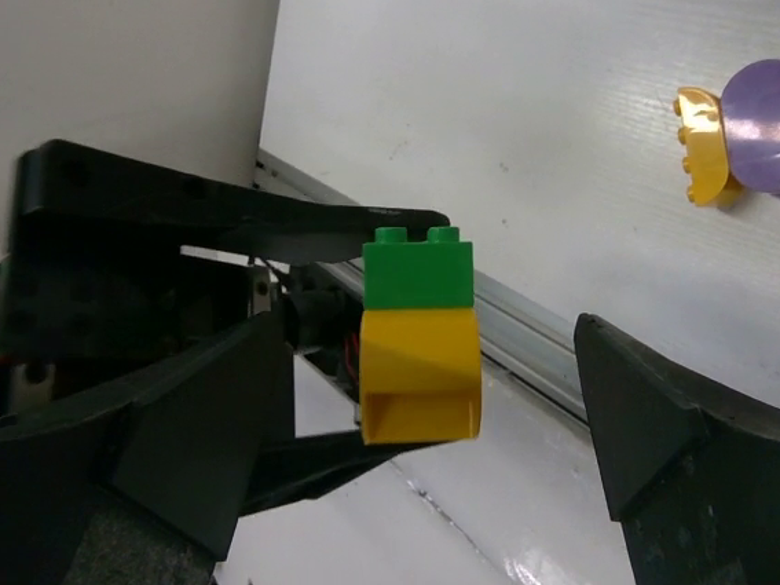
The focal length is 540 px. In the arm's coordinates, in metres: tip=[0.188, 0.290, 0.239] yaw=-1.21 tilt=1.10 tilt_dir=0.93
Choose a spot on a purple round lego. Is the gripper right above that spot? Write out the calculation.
Purple round lego: pixel (764, 102)
Going straight down, the gripper lands at: (426, 327)
Offset right in the picture ≈ 0.028 m
Offset up in the picture ≈ 0.091 m
Picture right, in the arm's axes = (cos(yaw), sin(yaw)) = (cos(-1.21), sin(-1.21)) = (0.353, -0.936)
Picture up, in the arm's axes = (-sin(yaw), cos(yaw)) = (0.936, 0.353)
Move = offset right × picture right + offset up × picture up = 0.028 × (0.353, -0.936) + 0.091 × (0.936, 0.353) = (0.095, 0.006) m
New position = tip + move = (0.188, 0.290) + (0.095, 0.006) = (0.283, 0.296) m
Length of the move = √(0.095² + 0.006²) = 0.095 m
Lined up (within 0.02 m)? 0.095 ≥ 0.02, so no
